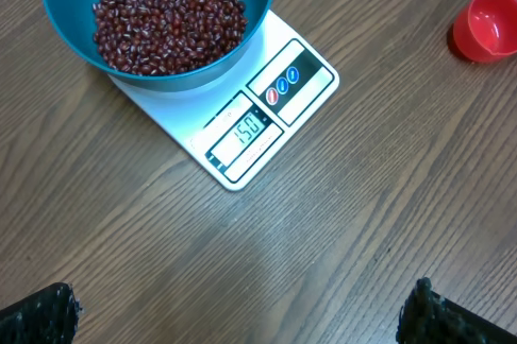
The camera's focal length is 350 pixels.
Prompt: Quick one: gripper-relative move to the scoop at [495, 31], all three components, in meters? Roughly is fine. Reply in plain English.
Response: About 0.25 m right, 0.06 m up and 0.31 m forward.

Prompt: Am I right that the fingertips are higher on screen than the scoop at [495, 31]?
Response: No.

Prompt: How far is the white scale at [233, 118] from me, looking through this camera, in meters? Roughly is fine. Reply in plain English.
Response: 0.31 m from the camera.

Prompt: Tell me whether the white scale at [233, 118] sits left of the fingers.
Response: yes

